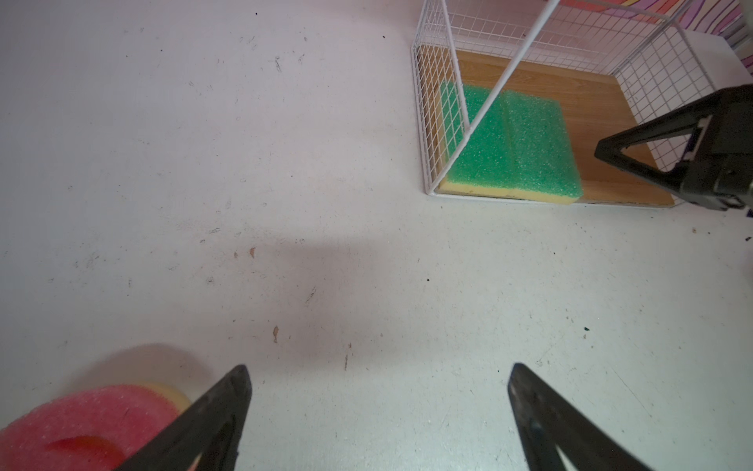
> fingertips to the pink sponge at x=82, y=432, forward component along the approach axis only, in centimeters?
Approx. 1.3 centimetres
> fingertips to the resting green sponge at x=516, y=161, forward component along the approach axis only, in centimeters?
Approx. 19.6 centimetres
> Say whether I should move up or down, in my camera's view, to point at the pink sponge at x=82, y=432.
Down
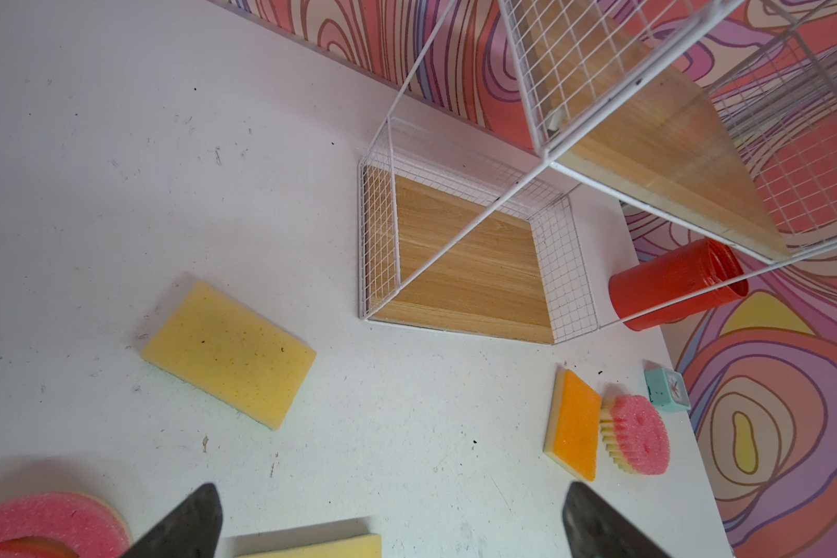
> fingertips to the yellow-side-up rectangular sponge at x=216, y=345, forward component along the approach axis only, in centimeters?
Approx. 17.4 centimetres
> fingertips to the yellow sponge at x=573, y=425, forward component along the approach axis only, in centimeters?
Approx. 27.3 centimetres
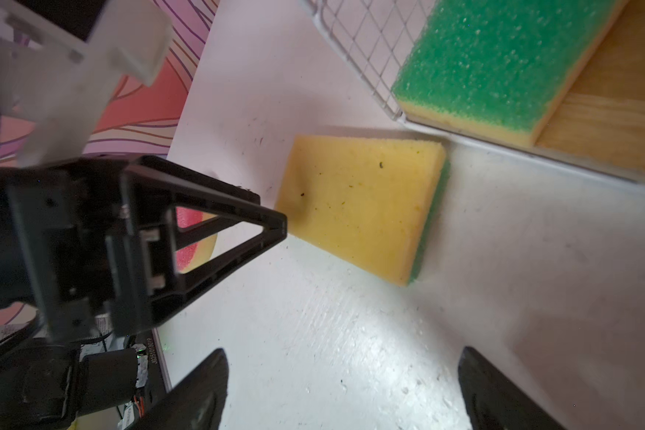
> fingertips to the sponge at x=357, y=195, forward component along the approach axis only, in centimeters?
Approx. 8.6 centimetres
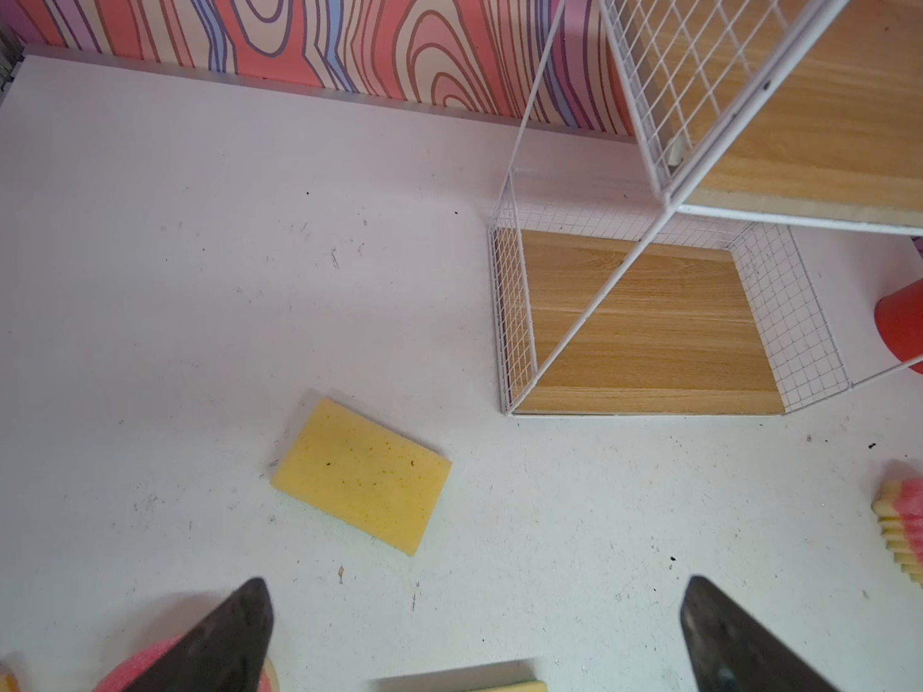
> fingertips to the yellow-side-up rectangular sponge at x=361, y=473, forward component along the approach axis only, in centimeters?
Approx. 18.1 centimetres
